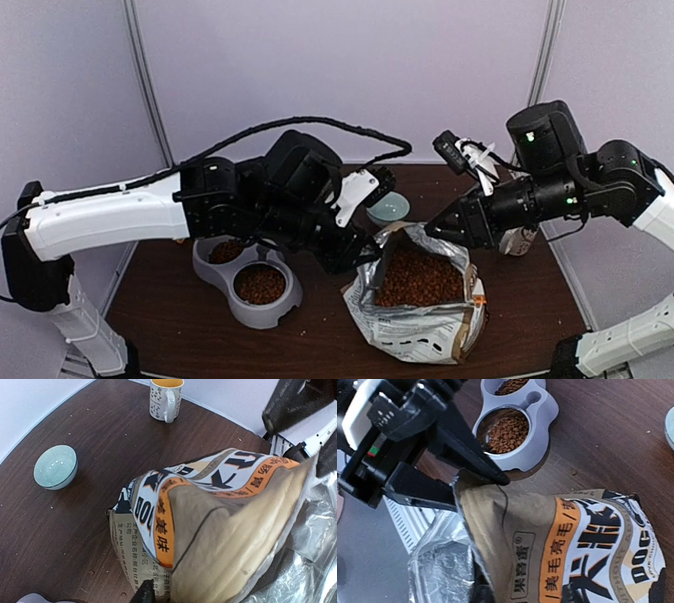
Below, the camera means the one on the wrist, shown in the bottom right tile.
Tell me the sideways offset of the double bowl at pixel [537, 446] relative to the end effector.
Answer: It comes to 2.4 centimeters to the right.
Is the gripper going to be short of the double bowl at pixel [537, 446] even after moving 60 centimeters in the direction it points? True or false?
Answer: false
